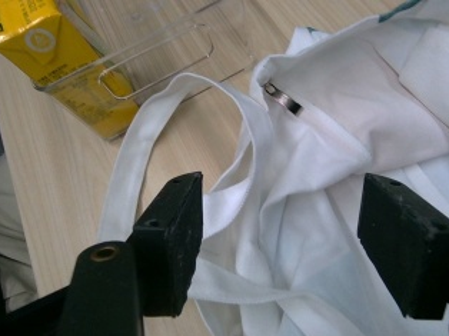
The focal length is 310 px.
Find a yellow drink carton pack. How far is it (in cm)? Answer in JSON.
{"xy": [36, 37], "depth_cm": 17.1}
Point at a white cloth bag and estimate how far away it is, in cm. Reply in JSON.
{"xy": [398, 99], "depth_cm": 22.5}
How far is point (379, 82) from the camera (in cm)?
23.6
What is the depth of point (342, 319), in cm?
16.6
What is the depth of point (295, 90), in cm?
22.9
